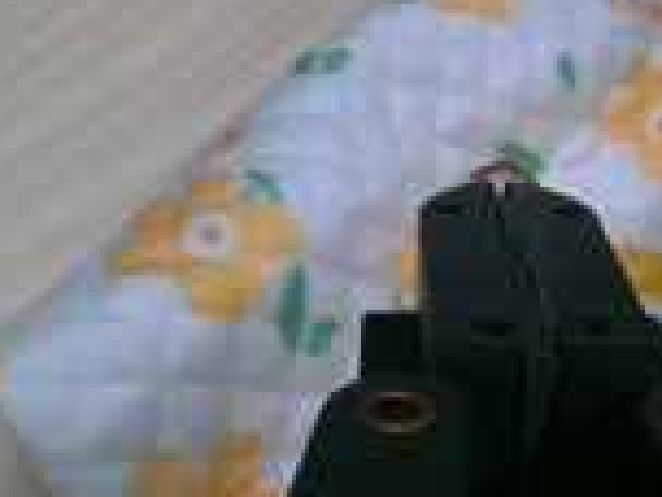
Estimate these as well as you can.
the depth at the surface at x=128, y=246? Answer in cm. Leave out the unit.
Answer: 15.5
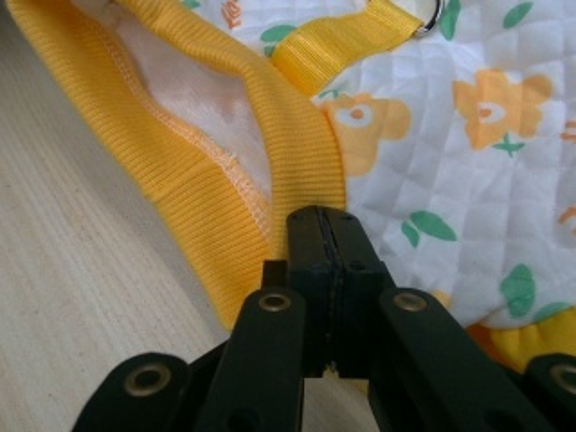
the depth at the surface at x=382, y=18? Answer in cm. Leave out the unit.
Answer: 13.0
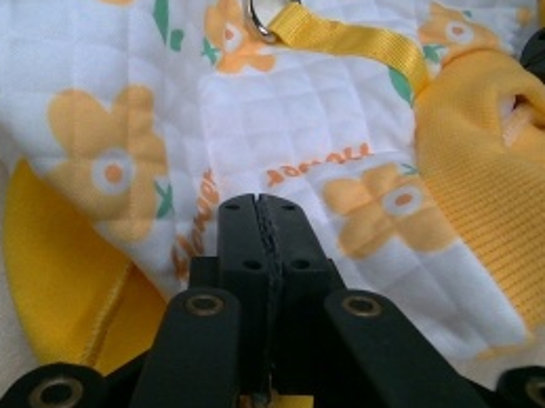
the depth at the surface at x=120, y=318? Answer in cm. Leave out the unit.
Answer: 8.9
